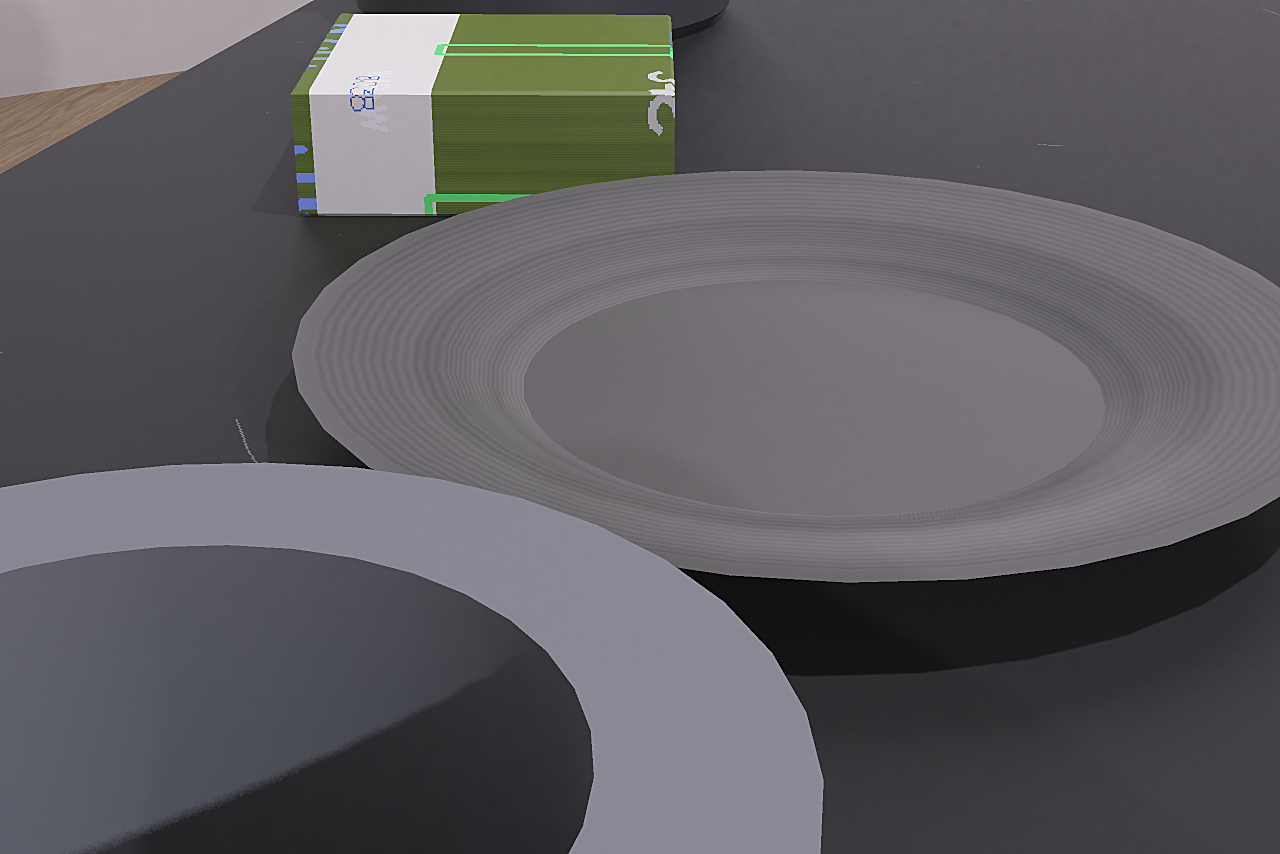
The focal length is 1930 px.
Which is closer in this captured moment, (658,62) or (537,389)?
(537,389)

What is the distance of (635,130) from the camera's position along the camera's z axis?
0.421 m

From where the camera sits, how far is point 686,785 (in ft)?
0.510

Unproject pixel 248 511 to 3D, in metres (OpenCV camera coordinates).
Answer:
(-0.040, 0.009, 0.198)

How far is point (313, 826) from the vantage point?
205mm

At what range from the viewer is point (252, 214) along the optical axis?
431 mm

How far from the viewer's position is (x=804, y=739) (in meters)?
0.161

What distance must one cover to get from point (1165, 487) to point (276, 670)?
0.144 meters

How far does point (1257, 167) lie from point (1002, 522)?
0.740ft

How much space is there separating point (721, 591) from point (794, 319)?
0.318 ft

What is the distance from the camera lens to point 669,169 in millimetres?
424

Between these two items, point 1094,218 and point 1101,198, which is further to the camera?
point 1101,198

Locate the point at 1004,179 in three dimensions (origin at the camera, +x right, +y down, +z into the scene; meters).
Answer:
(0.086, -0.058, 0.455)

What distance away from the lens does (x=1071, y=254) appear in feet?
1.232

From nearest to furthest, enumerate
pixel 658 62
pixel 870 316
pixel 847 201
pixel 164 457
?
pixel 164 457 → pixel 870 316 → pixel 847 201 → pixel 658 62

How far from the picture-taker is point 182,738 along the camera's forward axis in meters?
0.201

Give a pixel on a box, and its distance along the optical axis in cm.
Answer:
[479,110], 41.9 cm
